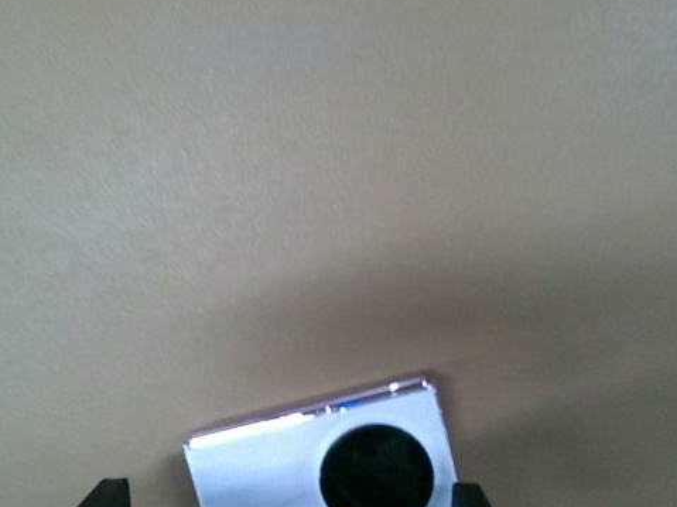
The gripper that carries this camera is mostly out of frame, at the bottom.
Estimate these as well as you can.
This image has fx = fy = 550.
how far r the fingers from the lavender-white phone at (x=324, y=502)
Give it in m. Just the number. 0.010
